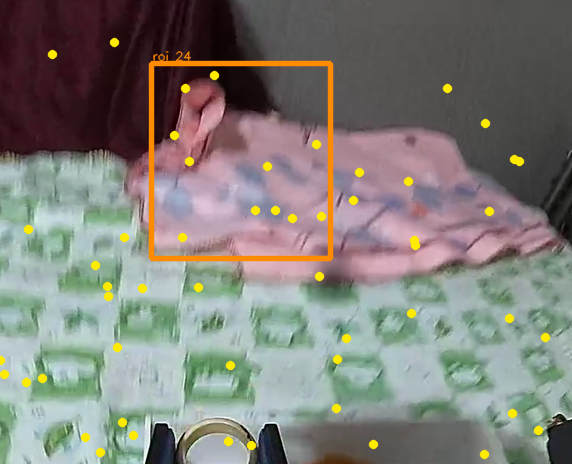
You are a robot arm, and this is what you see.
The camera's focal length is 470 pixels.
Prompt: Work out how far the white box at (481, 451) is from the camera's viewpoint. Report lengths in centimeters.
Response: The camera is separated from the white box at (481, 451) by 22.7 cm.

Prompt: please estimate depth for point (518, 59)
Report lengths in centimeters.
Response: Measured from the camera, point (518, 59) is 75.5 cm away.

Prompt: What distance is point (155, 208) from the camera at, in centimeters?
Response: In camera coordinates, point (155, 208) has a depth of 40.4 cm.

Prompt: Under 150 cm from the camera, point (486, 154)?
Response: Yes

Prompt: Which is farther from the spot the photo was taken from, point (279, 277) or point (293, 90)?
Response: For point (279, 277) versus point (293, 90), the deeper object is point (293, 90).

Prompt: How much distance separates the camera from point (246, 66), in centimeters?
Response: Point (246, 66) has a depth from the camera of 69.6 cm.

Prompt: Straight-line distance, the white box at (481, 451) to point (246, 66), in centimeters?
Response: The distance of the white box at (481, 451) from point (246, 66) is about 62.4 cm.

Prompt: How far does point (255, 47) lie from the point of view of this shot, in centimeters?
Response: Point (255, 47) lies at roughly 69.9 cm from the camera.

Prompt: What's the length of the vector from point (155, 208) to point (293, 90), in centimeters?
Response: Straight-line distance, point (155, 208) to point (293, 90): 42.0 cm.

